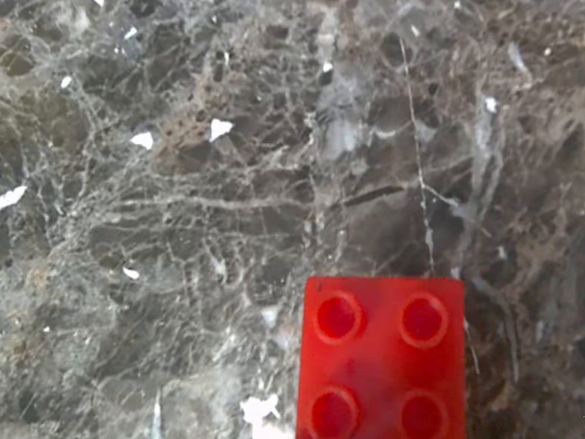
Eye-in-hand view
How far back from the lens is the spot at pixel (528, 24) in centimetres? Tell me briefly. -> Somewhere near 12.8 centimeters.
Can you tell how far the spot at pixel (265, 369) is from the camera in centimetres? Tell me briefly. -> Its depth is about 14.9 centimeters.
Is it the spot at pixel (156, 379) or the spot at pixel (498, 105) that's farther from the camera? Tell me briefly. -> That's the spot at pixel (156, 379).
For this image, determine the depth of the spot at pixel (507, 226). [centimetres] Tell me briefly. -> Roughly 12.5 centimeters from the viewpoint.
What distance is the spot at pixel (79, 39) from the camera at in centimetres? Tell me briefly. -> Roughly 19.3 centimeters from the viewpoint.
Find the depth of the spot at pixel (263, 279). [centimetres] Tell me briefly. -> 15.2 centimeters from the camera.
